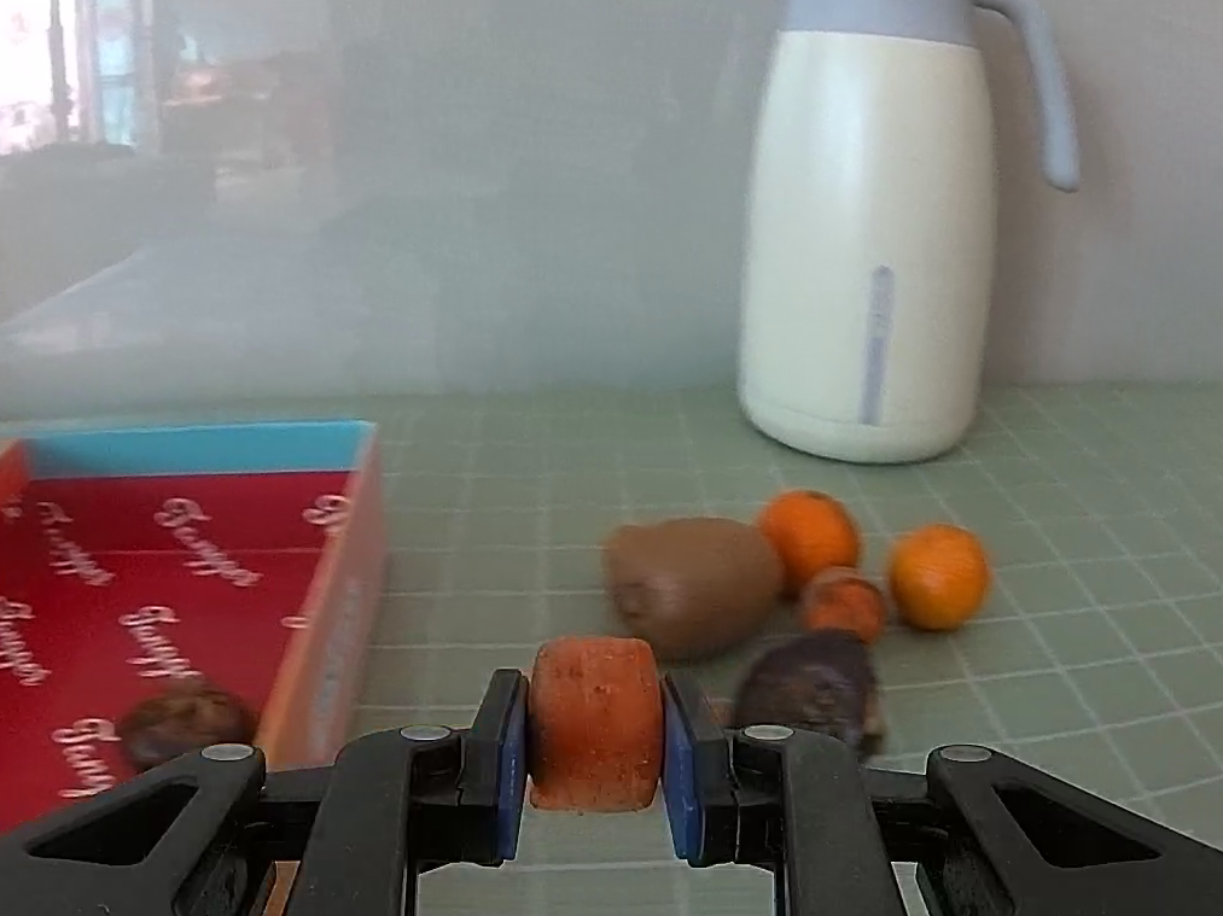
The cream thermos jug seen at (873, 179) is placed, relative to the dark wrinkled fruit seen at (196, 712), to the right in this shot.
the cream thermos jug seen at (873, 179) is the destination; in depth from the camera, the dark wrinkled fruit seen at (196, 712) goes farther
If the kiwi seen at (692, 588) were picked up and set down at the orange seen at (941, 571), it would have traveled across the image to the right.
